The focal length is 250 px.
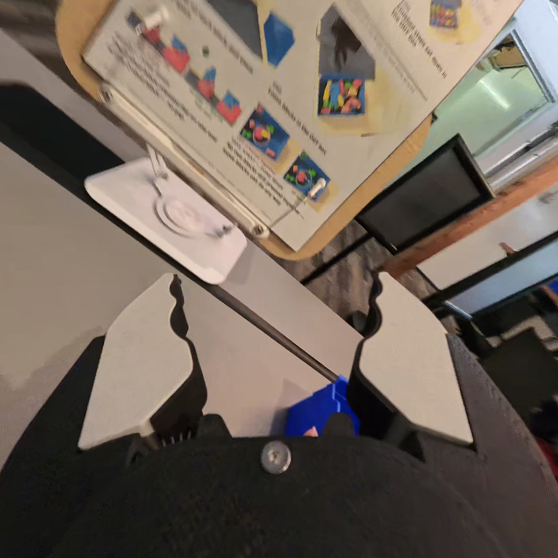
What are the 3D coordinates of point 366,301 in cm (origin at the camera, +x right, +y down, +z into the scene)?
(89.8, 23.4, 255.6)

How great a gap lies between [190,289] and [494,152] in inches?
171.85

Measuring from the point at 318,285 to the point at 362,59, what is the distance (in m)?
1.870

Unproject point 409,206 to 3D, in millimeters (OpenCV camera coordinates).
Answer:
(385, -213, 743)

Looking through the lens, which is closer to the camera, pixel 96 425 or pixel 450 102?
pixel 96 425

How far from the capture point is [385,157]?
0.281 m

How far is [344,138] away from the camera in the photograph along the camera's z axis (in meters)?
0.273

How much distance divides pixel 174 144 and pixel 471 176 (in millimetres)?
753

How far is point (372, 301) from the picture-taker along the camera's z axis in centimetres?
10.1

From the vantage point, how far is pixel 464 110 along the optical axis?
3.482 metres

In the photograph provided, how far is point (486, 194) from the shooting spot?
707 millimetres

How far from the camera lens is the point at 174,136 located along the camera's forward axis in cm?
26.5

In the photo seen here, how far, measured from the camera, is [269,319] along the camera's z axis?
430 mm

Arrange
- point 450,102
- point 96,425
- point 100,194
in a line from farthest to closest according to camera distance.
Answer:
point 450,102 > point 100,194 > point 96,425

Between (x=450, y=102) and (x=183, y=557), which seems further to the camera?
(x=450, y=102)

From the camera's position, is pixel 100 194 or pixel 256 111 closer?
pixel 256 111

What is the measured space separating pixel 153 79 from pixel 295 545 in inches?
13.44

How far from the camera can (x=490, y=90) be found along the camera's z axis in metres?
3.279

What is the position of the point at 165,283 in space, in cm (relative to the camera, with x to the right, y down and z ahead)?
(-5.1, 0.2, 11.2)

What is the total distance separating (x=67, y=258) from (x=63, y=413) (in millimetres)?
281

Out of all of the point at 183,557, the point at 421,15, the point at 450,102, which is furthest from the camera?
the point at 450,102

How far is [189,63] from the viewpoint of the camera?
0.246 metres

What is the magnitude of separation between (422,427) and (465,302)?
849mm
